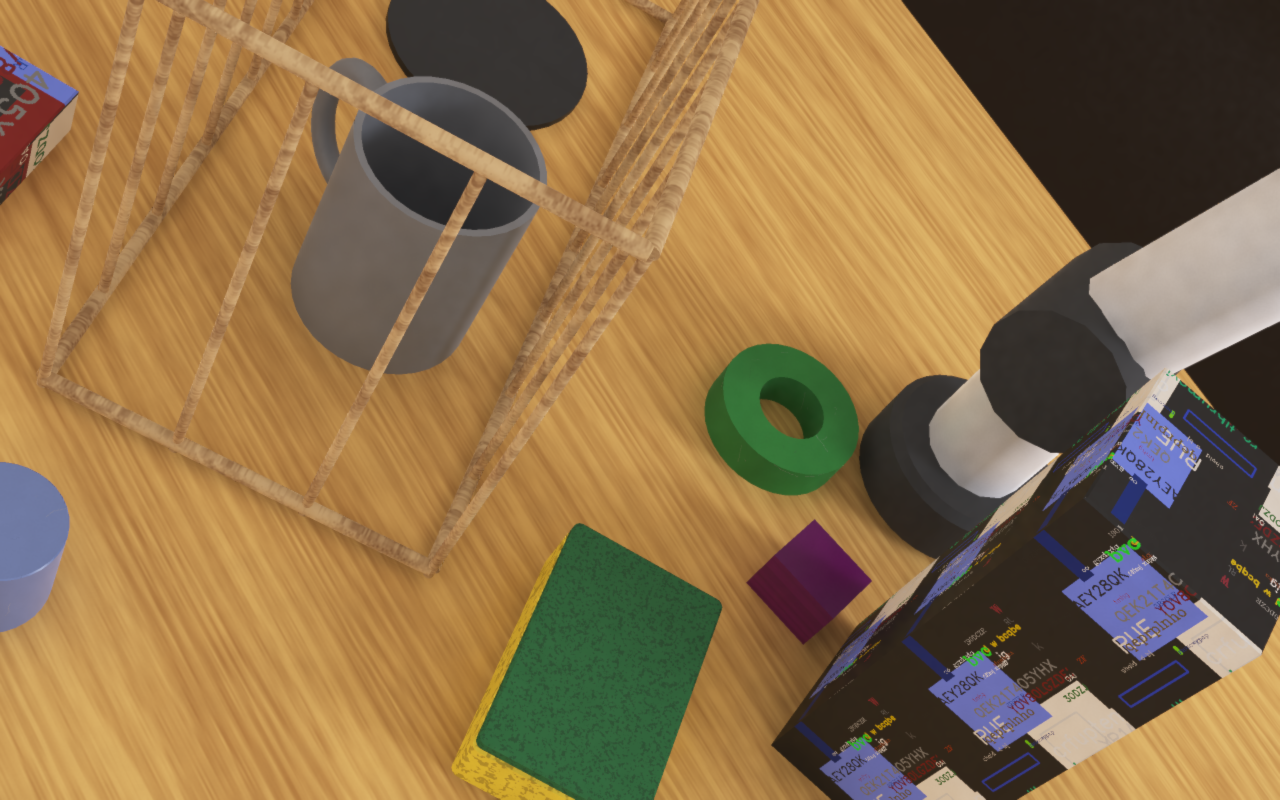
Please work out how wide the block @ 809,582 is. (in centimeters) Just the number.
3.9
